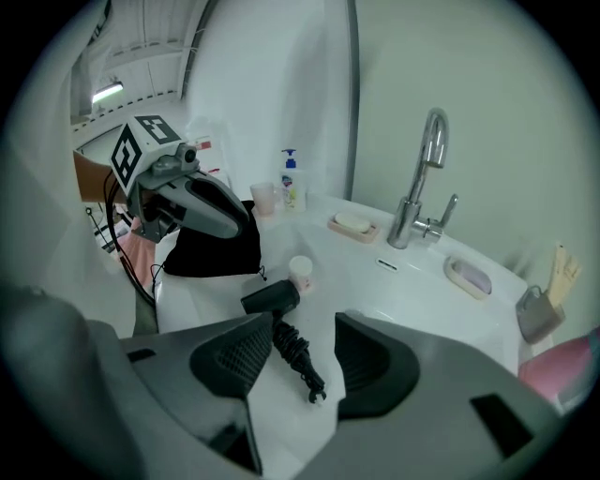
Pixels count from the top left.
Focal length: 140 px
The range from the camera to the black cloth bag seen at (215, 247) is 33.3 cm.
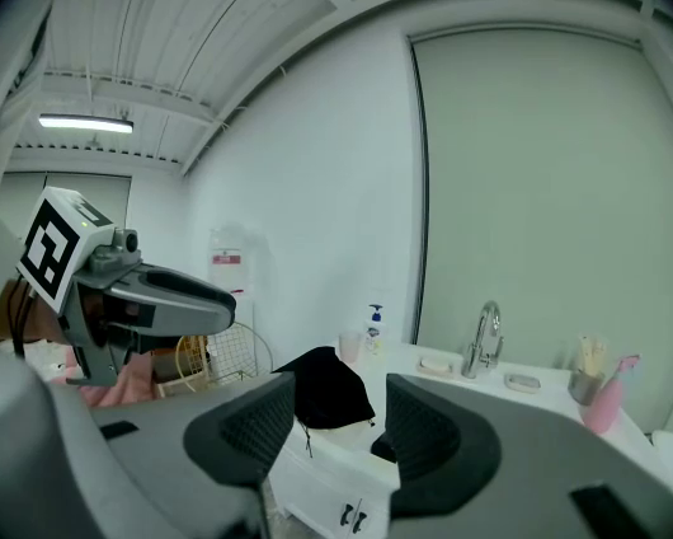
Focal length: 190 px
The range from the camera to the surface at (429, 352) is 61.0 cm.
